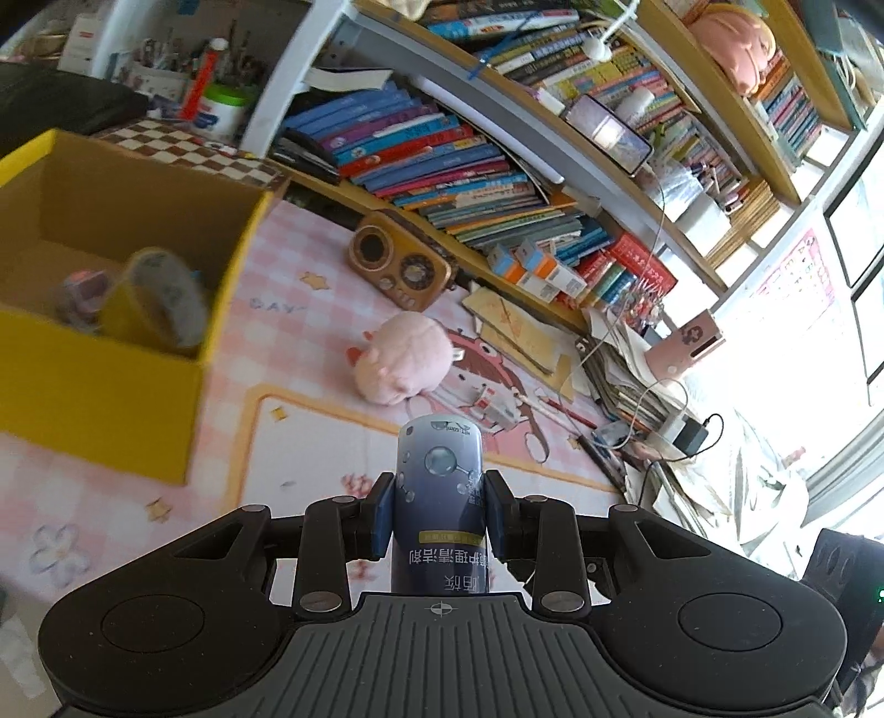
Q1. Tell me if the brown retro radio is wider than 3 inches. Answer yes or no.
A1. yes

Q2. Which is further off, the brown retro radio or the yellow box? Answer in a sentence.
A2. I think the brown retro radio.

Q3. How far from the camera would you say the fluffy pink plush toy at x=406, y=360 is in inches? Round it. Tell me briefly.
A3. 14 inches.

